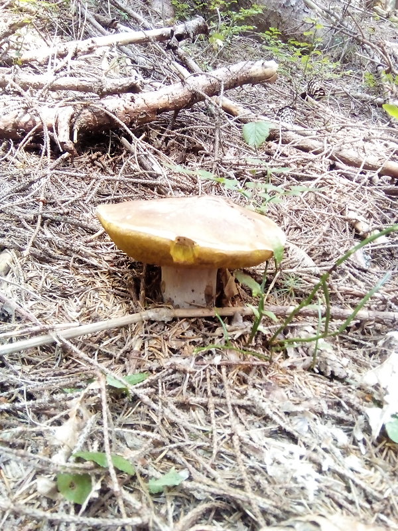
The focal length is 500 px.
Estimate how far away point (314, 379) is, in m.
0.386
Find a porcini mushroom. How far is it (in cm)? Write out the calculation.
Position in the image: (191, 241)
Edges: (106, 231), (282, 245)
Span in the image = sqrt((282 - 106)**2 + (245 - 231)**2) = 177 px
Actual span ~ 13.8 cm
Depth = focal length * actual span / span in the image = 500 * 13.8 / 177 = 39.0 cm
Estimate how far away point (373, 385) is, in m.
0.371
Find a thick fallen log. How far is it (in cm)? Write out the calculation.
Position in the image: (115, 39)
Edges: (18, 58), (206, 26)
Span in the image = sqrt((206 - 18)**2 + (58 - 26)**2) = 191 px
Actual span ~ 34.4 cm
Depth = focal length * actual span / span in the image = 500 * 34.4 / 191 = 90.1 cm
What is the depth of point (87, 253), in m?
0.481
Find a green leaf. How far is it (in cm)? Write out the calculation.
Position in the image: (103, 460)
Edges: (73, 453), (134, 468)
Span in the image = sqrt((134 - 73)**2 + (468 - 453)**2) = 63 px
Actual span ~ 3.9 cm
Depth = focal length * actual span / span in the image = 500 * 3.9 / 63 = 31.0 cm
